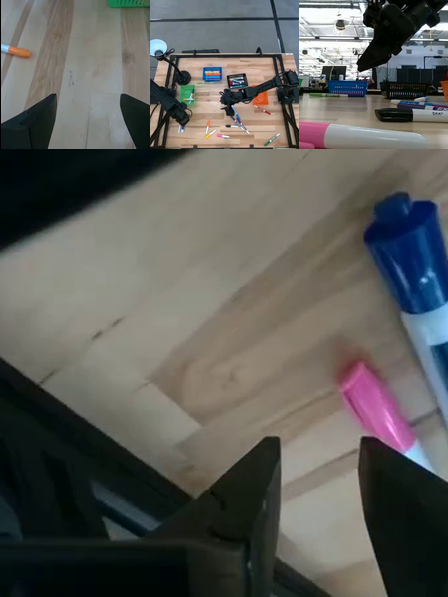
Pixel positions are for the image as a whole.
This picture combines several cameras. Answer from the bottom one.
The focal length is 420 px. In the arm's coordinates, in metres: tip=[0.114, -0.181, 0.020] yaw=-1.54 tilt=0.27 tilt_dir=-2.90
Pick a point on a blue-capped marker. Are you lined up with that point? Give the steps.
Blue-capped marker: at (442, 349)
Where the gripper would land: (308, 379)
Error right in the image ≈ 0.034 m
Error up in the image ≈ 0.021 m
Image right, in the arm's axes = (cos(yaw), sin(yaw)) = (cos(-1.54), sin(-1.54)) = (0.031, -1.000)
Image up, in the arm's axes = (-sin(yaw), cos(yaw)) = (1.000, 0.031)
Move = error right × image right + error up × image up = 0.034 × (0.031, -1.000) + 0.021 × (1.000, 0.031) = (0.022, -0.033) m
Goal = tip + move = (0.114, -0.181) + (0.022, -0.033) = (0.136, -0.214) m
Length of the move = √(0.022² + (-0.033)²) = 0.040 m
Lined up (within 0.02 m)? 0.040 ≥ 0.02, so no
